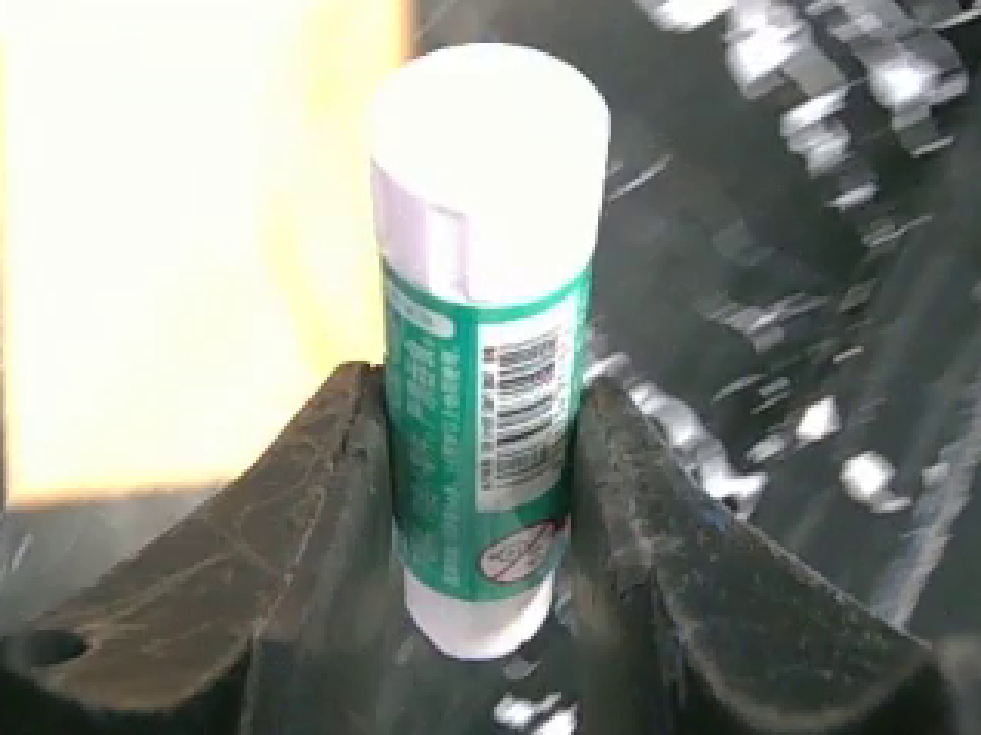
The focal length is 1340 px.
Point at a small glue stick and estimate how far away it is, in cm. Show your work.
Pixel: (482, 115)
Edge pixels: (387, 352), (581, 352)
Size in the image = 581 - 387 = 194 px
True size ≈ 1.7 cm
Distance = focal length · true size / size in the image = 1340 · 1.7 / 194 = 11.7 cm
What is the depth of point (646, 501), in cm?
10.2
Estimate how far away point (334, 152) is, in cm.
36.5
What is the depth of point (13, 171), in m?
0.328
